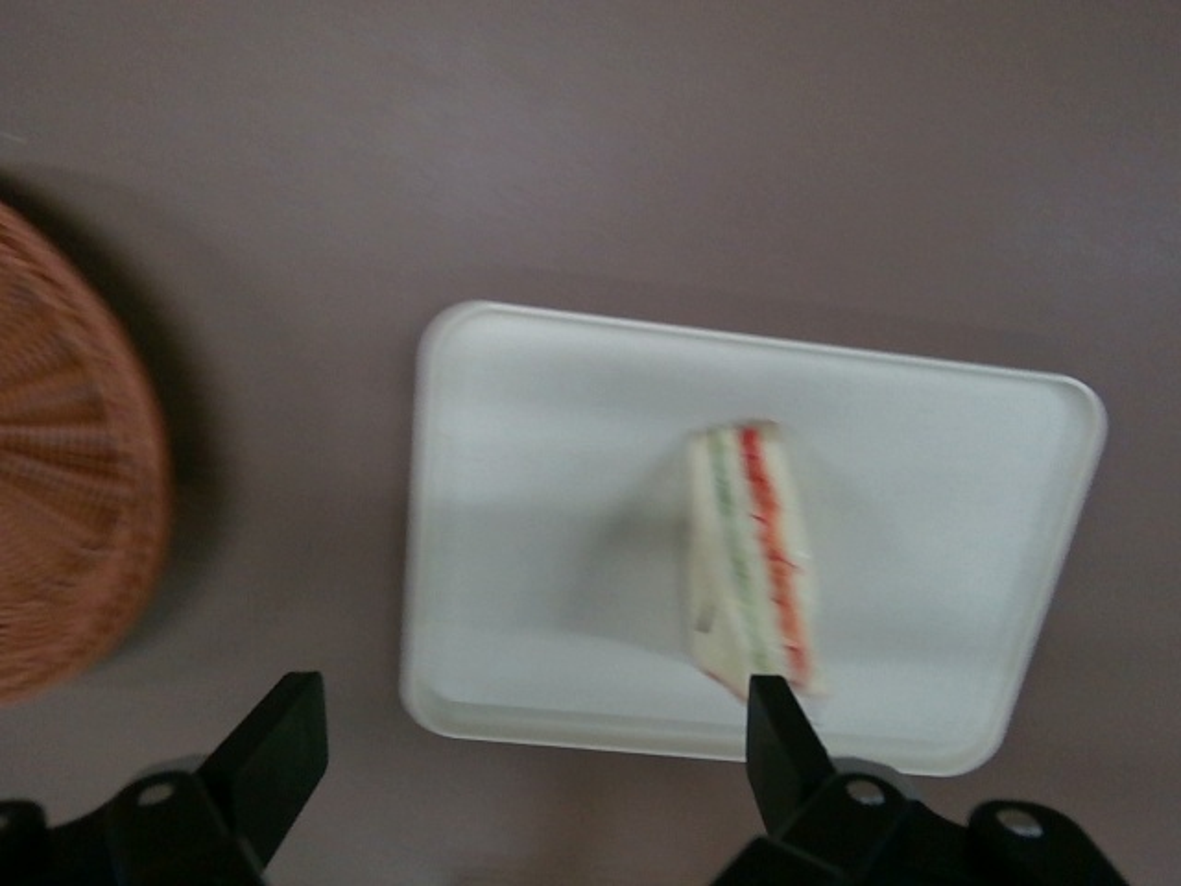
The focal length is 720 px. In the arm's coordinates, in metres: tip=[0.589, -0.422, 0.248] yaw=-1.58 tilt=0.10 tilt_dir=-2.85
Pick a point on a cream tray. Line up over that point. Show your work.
Cream tray: pixel (537, 480)
Going straight down, the gripper lands at: (557, 435)
Offset right in the picture ≈ -0.013 m
Offset up in the picture ≈ -0.026 m
Picture right, in the arm's axes = (cos(yaw), sin(yaw)) = (cos(-1.58), sin(-1.58)) = (-0.009, -1.000)
Picture up, in the arm's axes = (-sin(yaw), cos(yaw)) = (1.000, -0.009)
Move = offset right × picture right + offset up × picture up = -0.013 × (-0.009, -1.000) + (-0.026) × (1.000, -0.009) = (-0.026, 0.013) m
Target = tip + move = (0.589, -0.422) + (-0.026, 0.013) = (0.563, -0.409) m
Distance to move = √((-0.026)² + 0.013²) = 0.029 m
Lined up already (within 0.02 m)? 0.029 ≥ 0.02, so no
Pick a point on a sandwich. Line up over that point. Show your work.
Sandwich: pixel (748, 563)
Going straight down, the gripper lands at: (557, 435)
Offset right in the picture ≈ 0.090 m
Offset up in the picture ≈ -0.048 m
Picture right, in the arm's axes = (cos(yaw), sin(yaw)) = (cos(-1.58), sin(-1.58)) = (-0.009, -1.000)
Picture up, in the arm's axes = (-sin(yaw), cos(yaw)) = (1.000, -0.009)
Move = offset right × picture right + offset up × picture up = 0.090 × (-0.009, -1.000) + (-0.048) × (1.000, -0.009) = (-0.049, -0.090) m
Target = tip + move = (0.589, -0.422) + (-0.049, -0.090) = (0.540, -0.512) m
Distance to move = √((-0.049)² + (-0.090)²) = 0.102 m
Lined up already (within 0.02 m)? 0.102 ≥ 0.02, so no
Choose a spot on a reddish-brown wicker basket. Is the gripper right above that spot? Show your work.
Reddish-brown wicker basket: pixel (65, 480)
Going straight down, the gripper lands at: (557, 435)
Offset right in the picture ≈ -0.265 m
Offset up in the picture ≈ -0.015 m
Picture right, in the arm's axes = (cos(yaw), sin(yaw)) = (cos(-1.58), sin(-1.58)) = (-0.009, -1.000)
Picture up, in the arm's axes = (-sin(yaw), cos(yaw)) = (1.000, -0.009)
Move = offset right × picture right + offset up × picture up = -0.265 × (-0.009, -1.000) + (-0.015) × (1.000, -0.009) = (-0.013, 0.265) m
Target = tip + move = (0.589, -0.422) + (-0.013, 0.265) = (0.576, -0.157) m
Distance to move = √((-0.013)² + 0.265²) = 0.265 m
Lined up (within 0.02 m)? 0.265 ≥ 0.02, so no
